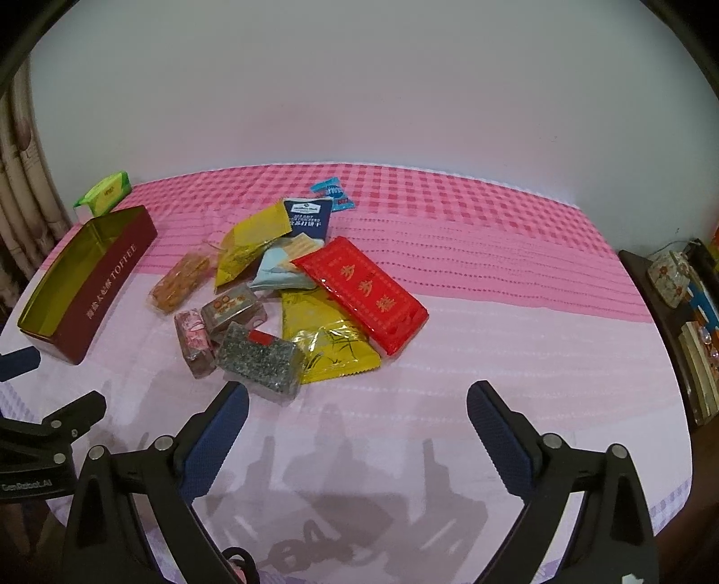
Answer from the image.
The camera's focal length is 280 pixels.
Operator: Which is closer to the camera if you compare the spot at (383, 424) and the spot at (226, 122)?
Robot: the spot at (383, 424)
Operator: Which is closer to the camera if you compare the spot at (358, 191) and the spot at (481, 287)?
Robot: the spot at (481, 287)
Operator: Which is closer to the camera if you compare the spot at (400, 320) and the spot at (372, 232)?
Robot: the spot at (400, 320)
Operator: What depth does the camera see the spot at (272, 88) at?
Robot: around 35.2 centimeters
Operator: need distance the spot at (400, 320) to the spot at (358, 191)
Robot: around 24.5 centimeters
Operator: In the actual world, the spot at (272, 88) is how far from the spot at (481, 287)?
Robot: around 45.6 centimeters
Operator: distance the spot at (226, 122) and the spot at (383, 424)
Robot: around 54.7 centimeters
